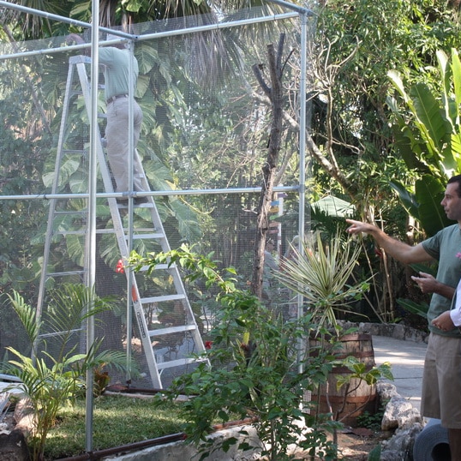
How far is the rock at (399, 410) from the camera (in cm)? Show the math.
Endpoints: (381, 421), (421, 421)
Real size ≈ 30.2 cm
Apparent size = 421 − 381 = 40 px
Focal length ≈ 710 px
Distance = focal length × real size / apparent size = 710 × 30.2 / 40 = 536.0 cm
